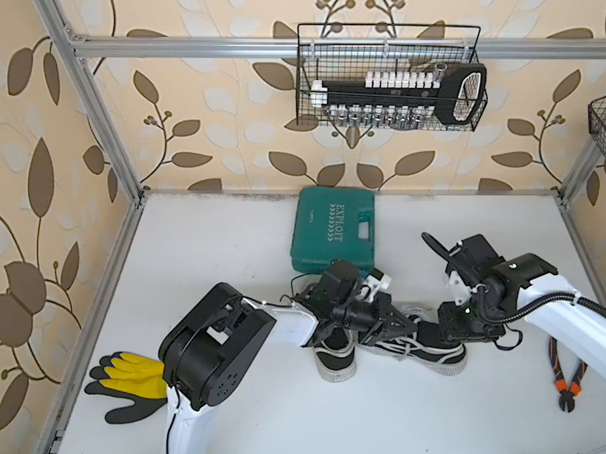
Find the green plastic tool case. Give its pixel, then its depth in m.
(333, 224), 1.092 m
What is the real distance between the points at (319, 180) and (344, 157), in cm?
10.5
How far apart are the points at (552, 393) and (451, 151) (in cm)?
60.7
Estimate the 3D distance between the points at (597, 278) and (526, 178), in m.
0.311
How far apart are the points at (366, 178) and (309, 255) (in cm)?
32.1
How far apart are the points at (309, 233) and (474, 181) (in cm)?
49.4
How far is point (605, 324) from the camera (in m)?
0.511
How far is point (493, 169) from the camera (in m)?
1.205
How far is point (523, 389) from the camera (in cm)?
90.1
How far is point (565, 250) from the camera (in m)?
1.118
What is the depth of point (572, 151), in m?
1.166
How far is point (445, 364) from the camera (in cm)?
86.7
